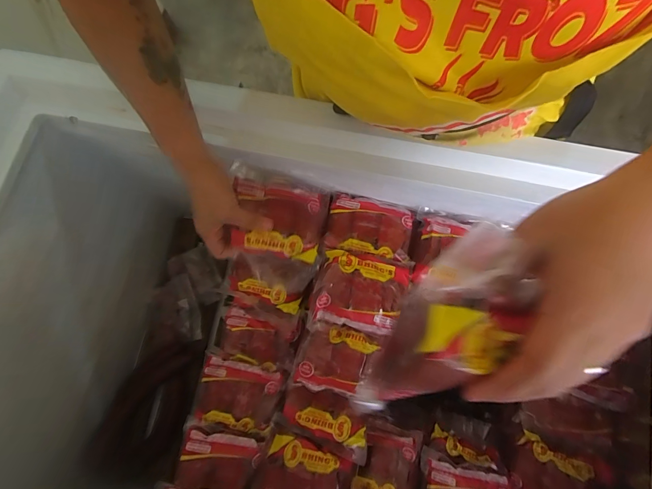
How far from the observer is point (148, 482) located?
683 millimetres

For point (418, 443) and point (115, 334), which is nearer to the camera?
point (418, 443)

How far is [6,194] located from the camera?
17.38 inches

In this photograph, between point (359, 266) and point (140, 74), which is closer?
point (140, 74)

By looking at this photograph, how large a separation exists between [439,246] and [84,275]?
1.951 feet

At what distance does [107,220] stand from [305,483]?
0.551m

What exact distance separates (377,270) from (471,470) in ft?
1.144

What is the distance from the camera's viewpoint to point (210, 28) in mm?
1518

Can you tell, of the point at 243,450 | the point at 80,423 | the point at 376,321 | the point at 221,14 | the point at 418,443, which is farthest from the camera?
the point at 221,14

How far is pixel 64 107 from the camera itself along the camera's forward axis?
18.01 inches

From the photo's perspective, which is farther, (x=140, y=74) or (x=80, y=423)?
(x=80, y=423)

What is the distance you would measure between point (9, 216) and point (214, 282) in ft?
1.341

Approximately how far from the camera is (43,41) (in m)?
1.010

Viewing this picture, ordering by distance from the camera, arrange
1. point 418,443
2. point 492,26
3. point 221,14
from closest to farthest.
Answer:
point 492,26, point 418,443, point 221,14

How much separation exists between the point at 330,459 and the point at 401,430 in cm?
15.6

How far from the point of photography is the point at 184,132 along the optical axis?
0.373 meters

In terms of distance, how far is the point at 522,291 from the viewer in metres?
0.195

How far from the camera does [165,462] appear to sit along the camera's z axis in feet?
2.341

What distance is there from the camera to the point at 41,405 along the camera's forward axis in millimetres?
558

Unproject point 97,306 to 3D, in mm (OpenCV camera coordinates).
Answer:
(-430, 116, 640)

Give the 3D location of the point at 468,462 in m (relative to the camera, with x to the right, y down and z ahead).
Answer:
(0.220, 0.337, 0.523)

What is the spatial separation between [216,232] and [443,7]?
0.328m

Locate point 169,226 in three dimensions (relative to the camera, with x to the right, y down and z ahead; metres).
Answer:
(-0.375, -0.042, 0.814)
